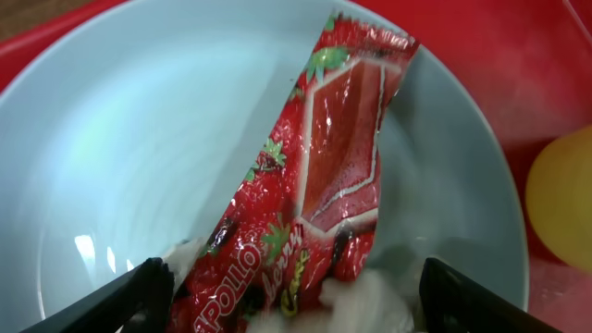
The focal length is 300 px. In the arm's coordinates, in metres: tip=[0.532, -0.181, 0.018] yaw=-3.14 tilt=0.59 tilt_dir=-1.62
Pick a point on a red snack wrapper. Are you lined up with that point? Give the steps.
Red snack wrapper: at (290, 240)
Where the gripper would land: (293, 273)
Gap right in the picture ≈ -0.001 m
Gap up in the picture ≈ 0.012 m
Picture right, in the arm's axes = (cos(yaw), sin(yaw)) = (cos(-3.14), sin(-3.14)) = (-1.000, -0.002)
Picture up, in the arm's axes = (-sin(yaw), cos(yaw)) = (0.002, -1.000)
Move = gap right × picture right + gap up × picture up = -0.001 × (-1.000, -0.002) + 0.012 × (0.002, -1.000) = (0.001, -0.012) m
Goal = tip + move = (0.532, -0.181) + (0.001, -0.012) = (0.533, -0.193) m
Distance to move = √(0.001² + (-0.012)²) = 0.012 m
Lined up (within 0.02 m)? 0.012 < 0.02, so yes
